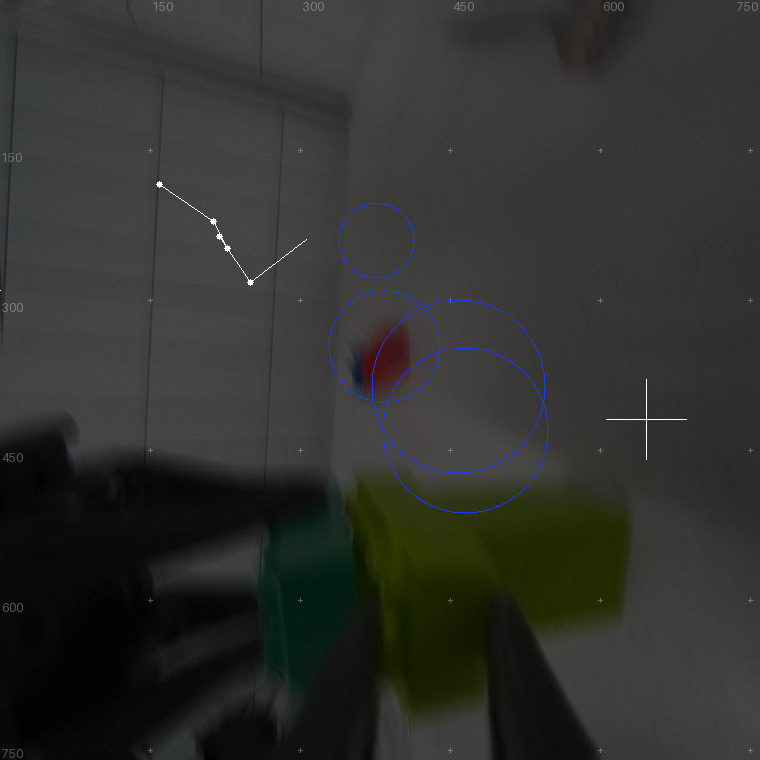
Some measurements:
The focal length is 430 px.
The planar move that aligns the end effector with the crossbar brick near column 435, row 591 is 0.000 m right and 0.011 m up.
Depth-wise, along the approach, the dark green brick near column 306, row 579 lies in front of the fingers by 0.011 m.
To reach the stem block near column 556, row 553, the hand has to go right.
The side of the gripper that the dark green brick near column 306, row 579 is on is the left.
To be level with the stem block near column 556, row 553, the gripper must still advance 0.028 m.
